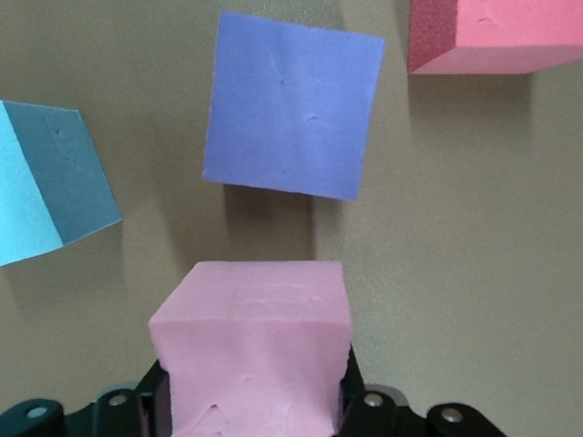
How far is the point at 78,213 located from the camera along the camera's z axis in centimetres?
18.0

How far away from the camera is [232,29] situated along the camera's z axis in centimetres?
14.8

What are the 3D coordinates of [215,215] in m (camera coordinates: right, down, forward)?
(-0.040, -0.002, 0.221)

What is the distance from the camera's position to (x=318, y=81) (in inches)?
5.96

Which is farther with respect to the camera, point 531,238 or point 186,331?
point 531,238

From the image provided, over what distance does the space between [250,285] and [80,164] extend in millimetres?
109

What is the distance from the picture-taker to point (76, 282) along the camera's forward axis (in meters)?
0.226

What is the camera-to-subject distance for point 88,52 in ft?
0.675

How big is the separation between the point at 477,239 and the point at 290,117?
131 millimetres

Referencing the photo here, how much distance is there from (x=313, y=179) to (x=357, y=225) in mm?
72

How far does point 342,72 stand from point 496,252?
13.8cm

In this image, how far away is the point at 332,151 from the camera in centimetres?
15.6

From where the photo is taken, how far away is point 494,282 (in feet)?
0.750

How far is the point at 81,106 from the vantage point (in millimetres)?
210

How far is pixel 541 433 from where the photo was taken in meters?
0.245

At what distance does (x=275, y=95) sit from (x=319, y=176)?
0.033m

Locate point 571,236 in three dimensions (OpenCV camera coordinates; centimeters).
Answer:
(14.9, 1.0, 22.5)

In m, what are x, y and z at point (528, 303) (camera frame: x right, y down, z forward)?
(0.130, 0.046, 0.231)

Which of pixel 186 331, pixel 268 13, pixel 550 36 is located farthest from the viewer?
pixel 268 13

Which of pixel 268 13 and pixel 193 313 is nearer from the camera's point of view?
pixel 193 313

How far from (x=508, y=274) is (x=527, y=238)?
2.2 cm

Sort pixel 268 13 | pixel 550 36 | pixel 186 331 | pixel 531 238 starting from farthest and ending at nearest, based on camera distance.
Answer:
pixel 531 238
pixel 268 13
pixel 550 36
pixel 186 331
